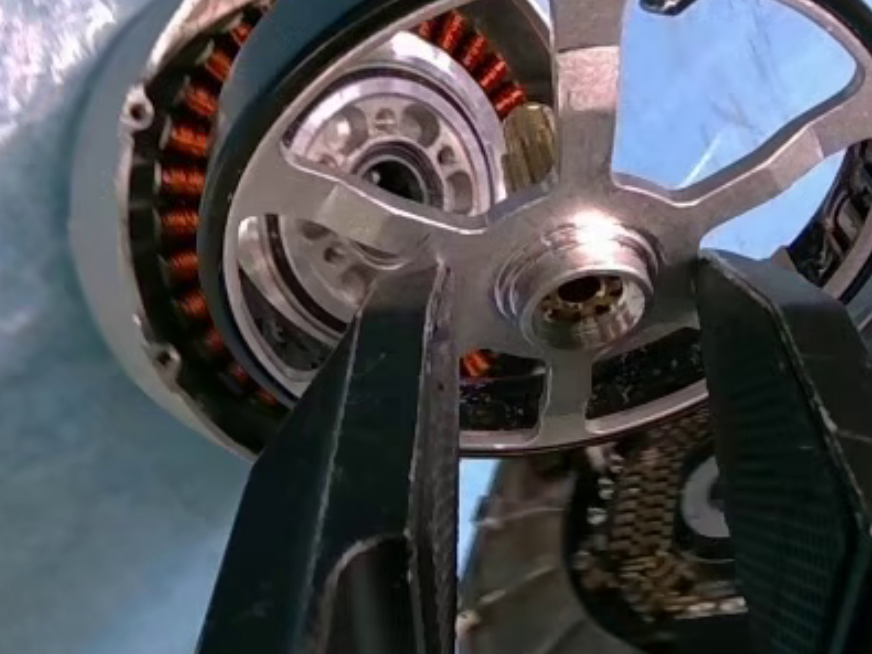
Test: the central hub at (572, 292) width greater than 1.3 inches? nope
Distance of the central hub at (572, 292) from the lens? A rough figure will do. about 4 inches
